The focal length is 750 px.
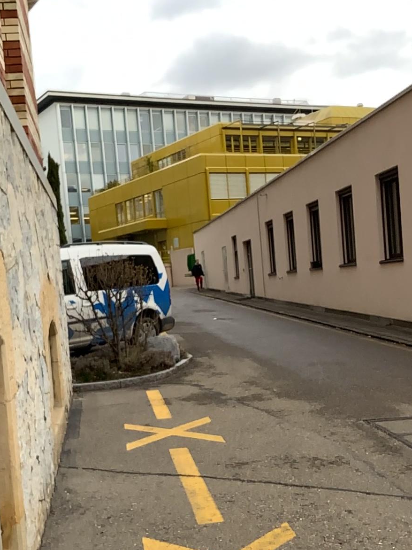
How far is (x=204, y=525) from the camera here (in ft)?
13.3

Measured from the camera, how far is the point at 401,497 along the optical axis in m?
4.35

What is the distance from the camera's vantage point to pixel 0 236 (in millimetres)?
3450

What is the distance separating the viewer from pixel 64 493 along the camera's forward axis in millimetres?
4673

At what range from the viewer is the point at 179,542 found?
3.81m

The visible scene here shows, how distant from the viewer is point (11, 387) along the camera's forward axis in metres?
3.26
